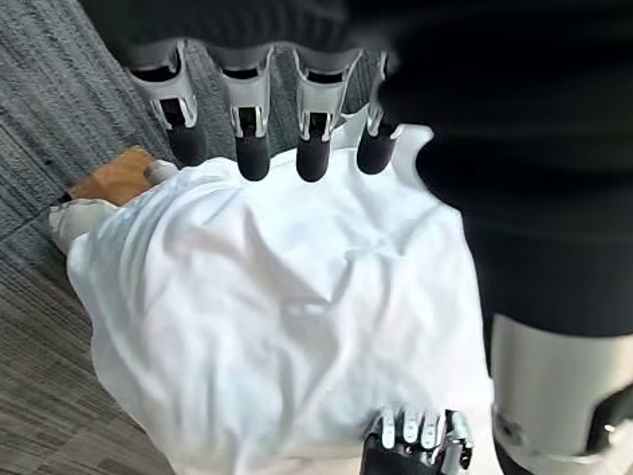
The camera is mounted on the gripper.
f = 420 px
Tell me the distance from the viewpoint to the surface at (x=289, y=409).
The camera is 13.1 inches from the surface at (x=289, y=409).

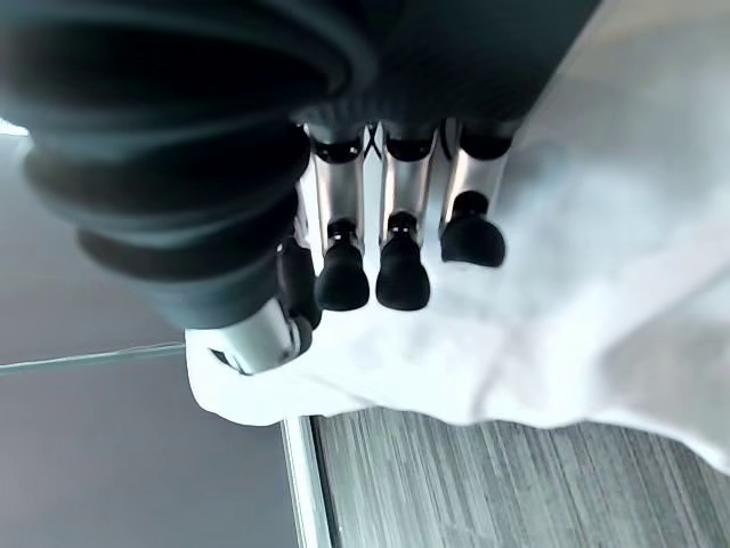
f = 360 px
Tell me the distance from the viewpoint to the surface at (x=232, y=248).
The camera is 2.7 inches from the surface at (x=232, y=248).

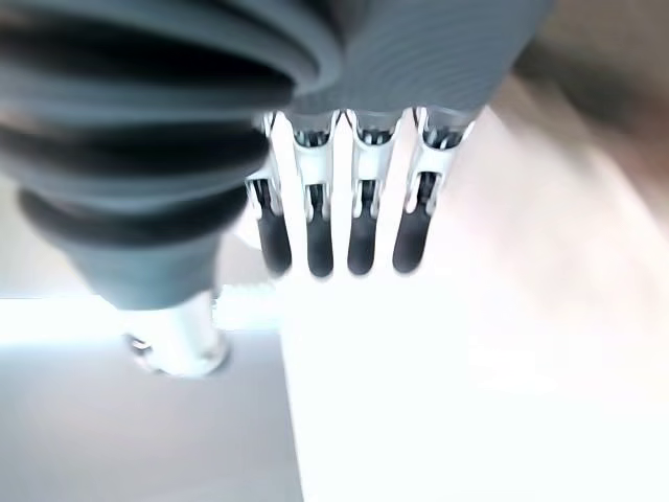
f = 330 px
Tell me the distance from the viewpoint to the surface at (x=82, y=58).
The camera is 1.7 inches from the surface at (x=82, y=58).

